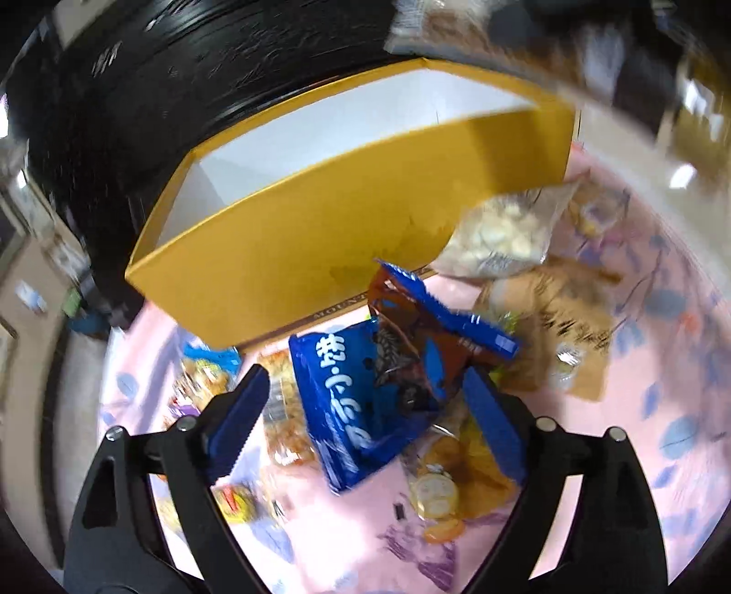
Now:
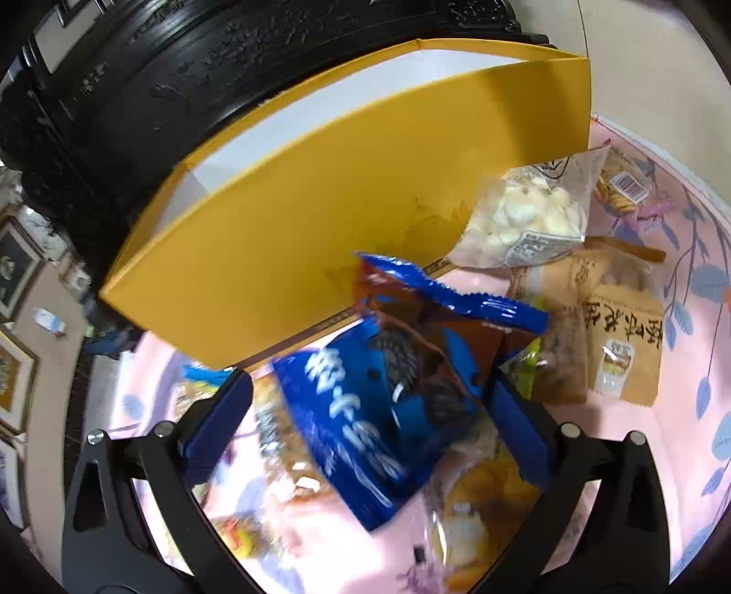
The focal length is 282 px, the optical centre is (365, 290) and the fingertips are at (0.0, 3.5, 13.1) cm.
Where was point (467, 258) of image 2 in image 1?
[446, 268]
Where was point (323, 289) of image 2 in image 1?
[325, 285]
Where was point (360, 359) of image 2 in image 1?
[360, 348]
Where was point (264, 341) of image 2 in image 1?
[267, 325]
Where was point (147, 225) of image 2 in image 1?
[160, 213]
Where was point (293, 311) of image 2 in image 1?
[297, 301]
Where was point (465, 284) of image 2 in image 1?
[444, 291]
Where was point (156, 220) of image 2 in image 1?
[168, 209]
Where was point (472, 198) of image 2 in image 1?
[455, 219]
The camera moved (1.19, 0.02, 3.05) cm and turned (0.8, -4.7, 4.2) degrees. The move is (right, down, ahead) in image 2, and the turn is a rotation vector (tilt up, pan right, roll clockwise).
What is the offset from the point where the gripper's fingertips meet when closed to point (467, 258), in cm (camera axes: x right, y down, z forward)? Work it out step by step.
Same point in image 1: (446, 268)
Lens distortion: small
With the camera's turn undone = (446, 268) rotated by (-0.8, 4.7, -4.2) degrees = (470, 265)
Disparity in y = 265 - 258 = 7 px, too small to triangulate
Depth: about 14.7 cm
Right of the camera: about 5.6 cm
Down from the camera: about -1.7 cm
From the fingertips = (right, down, depth) - fingertips = (5.6, -1.7, 14.7) - (0.0, 3.5, 13.1) = (5.6, -5.2, 1.6) cm
Would closing now pinch that exact spot? no
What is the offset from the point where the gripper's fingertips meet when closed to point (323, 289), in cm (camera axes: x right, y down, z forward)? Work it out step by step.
Same point in image 1: (325, 285)
Lens distortion: small
With the camera's turn undone = (325, 285) rotated by (-0.8, 4.7, -4.2) degrees = (348, 291)
Disparity in x = 348 - 323 = 25 px
Pixels from centre = 348 - 365 = -17 px
Depth = (focal length * move right - pixels from centre * move ahead) / disparity = (282 * 1.19 - (-17) * 3.05) / 25 = (335.58 - (-51.85)) / 25 = 387.43 / 25 = 15.5 cm
Right of the camera = (x - centre x) * depth / focal length = (323 - 365) * 15.5 / 282 = -2.3 cm
Down from the camera = (y - centre y) * depth / focal length = (289 - 290) * 15.5 / 282 = -0.1 cm
From the fingertips = (right, down, depth) - fingertips = (-2.3, -0.1, 15.5) - (0.0, 3.5, 13.1) = (-2.3, -3.6, 2.4) cm
Would closing now pinch that exact spot? no
